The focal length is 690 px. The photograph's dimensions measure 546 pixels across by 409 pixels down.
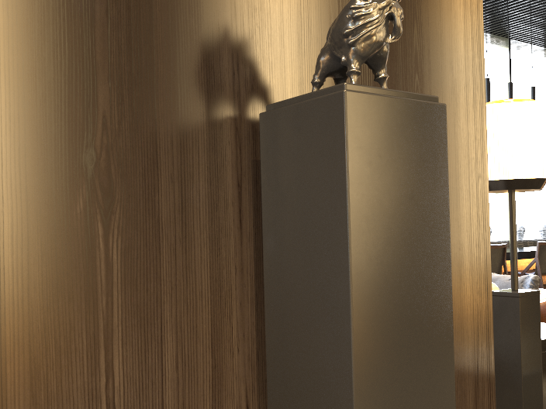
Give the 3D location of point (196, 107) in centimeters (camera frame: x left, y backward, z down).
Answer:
(14, -125, -17)

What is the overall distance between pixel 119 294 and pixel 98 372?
0.13m

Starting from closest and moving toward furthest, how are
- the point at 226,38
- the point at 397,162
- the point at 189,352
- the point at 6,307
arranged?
the point at 6,307
the point at 397,162
the point at 189,352
the point at 226,38

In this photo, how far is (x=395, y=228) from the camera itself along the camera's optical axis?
112cm

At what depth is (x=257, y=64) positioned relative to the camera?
4.37ft

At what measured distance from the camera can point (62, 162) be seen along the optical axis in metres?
1.10

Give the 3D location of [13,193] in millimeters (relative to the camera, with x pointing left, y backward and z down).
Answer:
(391, -1060, -17)

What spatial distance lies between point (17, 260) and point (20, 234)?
1.6 inches

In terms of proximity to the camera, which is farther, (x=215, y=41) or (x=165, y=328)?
(x=215, y=41)

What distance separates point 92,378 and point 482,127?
1.13m

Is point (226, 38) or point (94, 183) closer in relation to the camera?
point (94, 183)

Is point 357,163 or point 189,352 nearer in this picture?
point 357,163

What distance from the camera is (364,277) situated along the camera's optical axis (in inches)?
42.2

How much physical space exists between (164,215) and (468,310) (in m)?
0.84

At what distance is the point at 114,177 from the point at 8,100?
0.20 metres

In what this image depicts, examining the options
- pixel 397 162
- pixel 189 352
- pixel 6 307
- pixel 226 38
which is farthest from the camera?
pixel 226 38

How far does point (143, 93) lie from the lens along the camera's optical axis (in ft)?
3.91

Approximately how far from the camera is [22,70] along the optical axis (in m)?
1.08

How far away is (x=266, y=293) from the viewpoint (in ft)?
4.08

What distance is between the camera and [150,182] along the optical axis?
119 cm

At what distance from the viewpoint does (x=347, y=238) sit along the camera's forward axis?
1061 mm

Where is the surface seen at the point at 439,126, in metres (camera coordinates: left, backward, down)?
(-0.29, -1.19, -0.14)

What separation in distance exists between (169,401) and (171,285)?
0.20 metres
